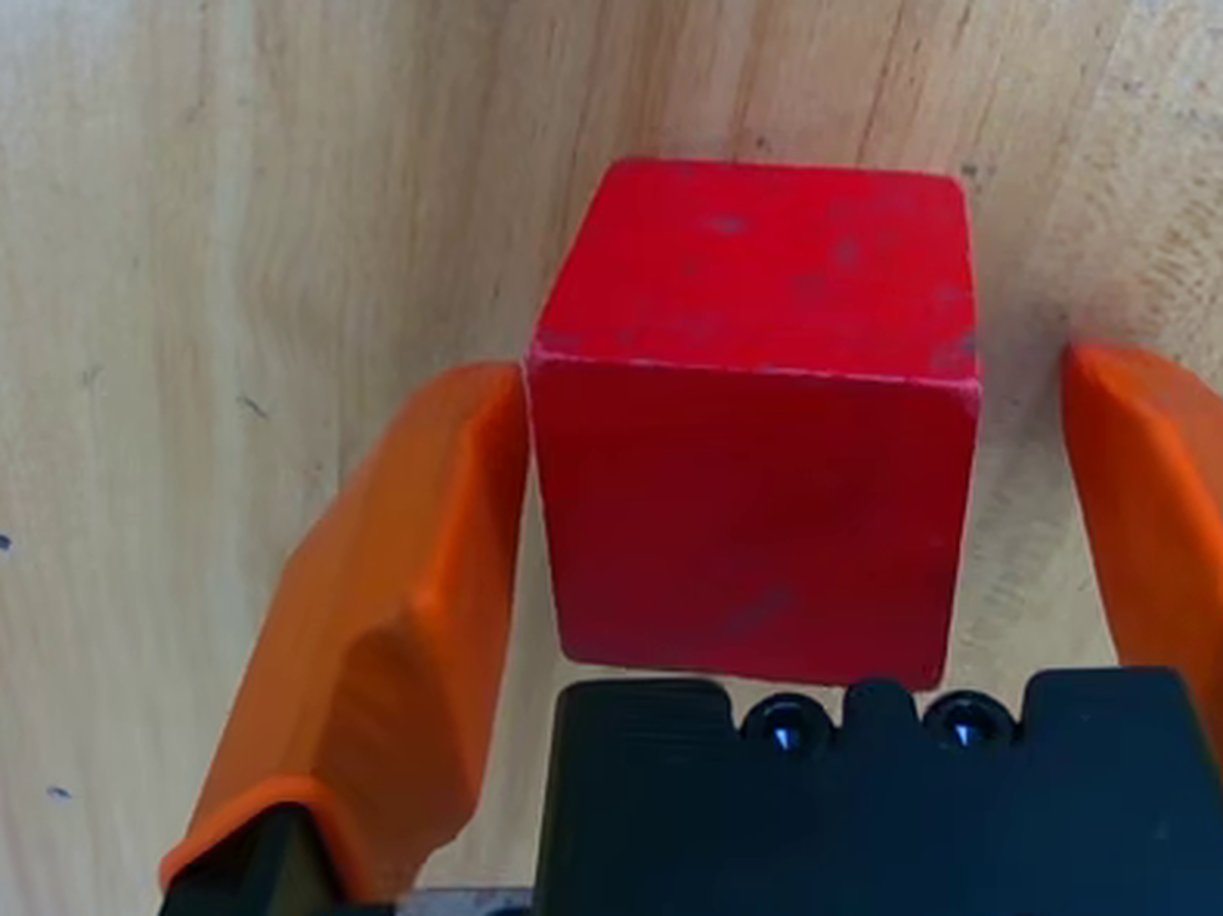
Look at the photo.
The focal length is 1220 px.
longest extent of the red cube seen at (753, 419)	2.1 inches.
